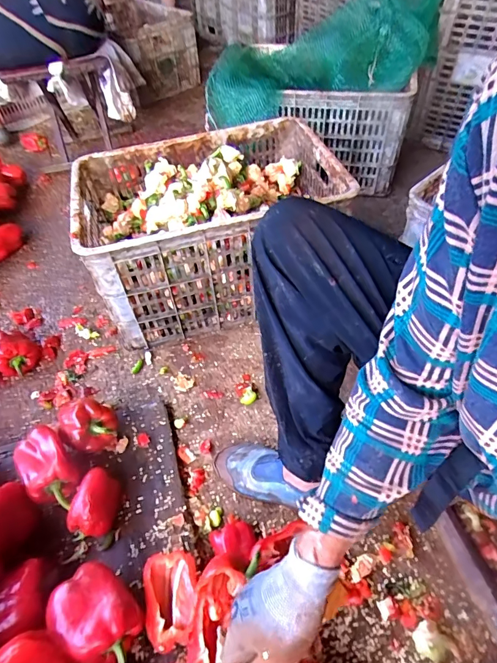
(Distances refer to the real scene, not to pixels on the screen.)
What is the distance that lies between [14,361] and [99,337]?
179mm

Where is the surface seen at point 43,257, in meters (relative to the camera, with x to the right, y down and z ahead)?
(-0.597, -0.216, 1.154)

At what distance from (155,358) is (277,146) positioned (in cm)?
57.5

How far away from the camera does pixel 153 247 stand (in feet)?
2.252

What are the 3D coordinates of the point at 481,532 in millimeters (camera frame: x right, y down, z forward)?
(357, 309, 626)

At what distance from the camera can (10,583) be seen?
0.546 metres

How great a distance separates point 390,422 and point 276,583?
18.3cm

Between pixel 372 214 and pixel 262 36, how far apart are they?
1.178m

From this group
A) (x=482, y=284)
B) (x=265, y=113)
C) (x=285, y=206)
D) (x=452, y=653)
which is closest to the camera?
(x=482, y=284)

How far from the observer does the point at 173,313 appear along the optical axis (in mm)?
815

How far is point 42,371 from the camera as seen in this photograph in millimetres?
879

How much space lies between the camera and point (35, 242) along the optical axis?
119.6 centimetres

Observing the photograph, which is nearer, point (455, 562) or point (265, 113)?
point (455, 562)

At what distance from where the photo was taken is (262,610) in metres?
0.366

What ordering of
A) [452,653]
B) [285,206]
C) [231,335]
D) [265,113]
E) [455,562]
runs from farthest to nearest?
[265,113], [231,335], [455,562], [452,653], [285,206]

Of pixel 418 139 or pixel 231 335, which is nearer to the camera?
pixel 231 335

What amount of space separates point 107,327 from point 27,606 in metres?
0.563

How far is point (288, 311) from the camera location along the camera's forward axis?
0.515 metres

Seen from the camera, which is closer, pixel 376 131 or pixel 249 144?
pixel 249 144

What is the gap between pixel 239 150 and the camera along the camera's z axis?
35.77 inches

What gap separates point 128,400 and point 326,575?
0.559 meters

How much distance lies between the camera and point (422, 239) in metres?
0.326

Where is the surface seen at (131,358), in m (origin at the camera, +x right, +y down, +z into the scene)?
(-0.259, 0.059, 0.881)
